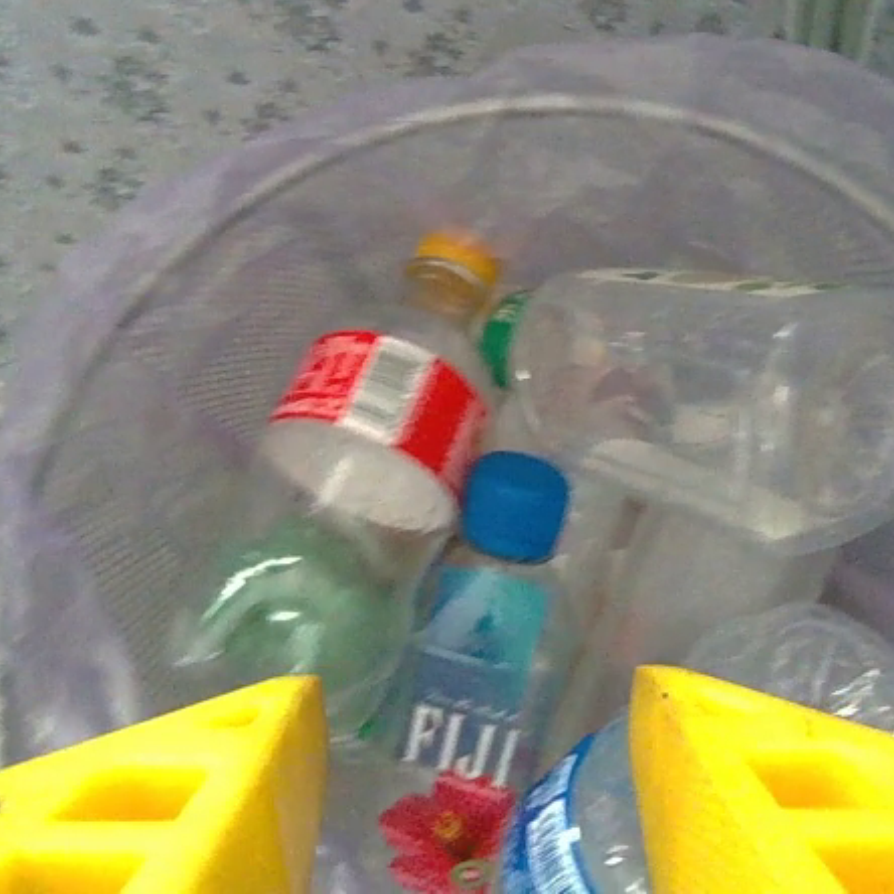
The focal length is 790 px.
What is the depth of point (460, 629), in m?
0.230
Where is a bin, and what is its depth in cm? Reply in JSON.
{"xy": [701, 150], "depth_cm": 21.2}
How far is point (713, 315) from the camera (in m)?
0.190
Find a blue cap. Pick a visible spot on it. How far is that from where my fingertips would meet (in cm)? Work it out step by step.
Where the fingertips would meet: at (478, 709), depth ≈ 9.3 cm
Blue cap: at (518, 492), depth ≈ 22.6 cm
Forward = object depth − fingertip depth = 22.6 − 9.3 = 13.3 cm
Right of the fingertips ≈ 1.3 cm
Down from the fingertips ≈ -1.2 cm
Distance = √(forward² + right² + down²) = √(13.3² + 1.3² + (-1.2)²) = 13.4 cm
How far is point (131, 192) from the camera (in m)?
0.535
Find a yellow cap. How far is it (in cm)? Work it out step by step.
Pixel: (460, 248)
Edge pixels: (423, 239), (500, 268)
Size in pixels = √((500 − 423)² + (268 − 239)²) = 82 px
Physical size ≈ 2.7 cm
Depth = focal length × physical size ÷ size in pixels = 790 × 2.7 ÷ 82 = 26.0 cm
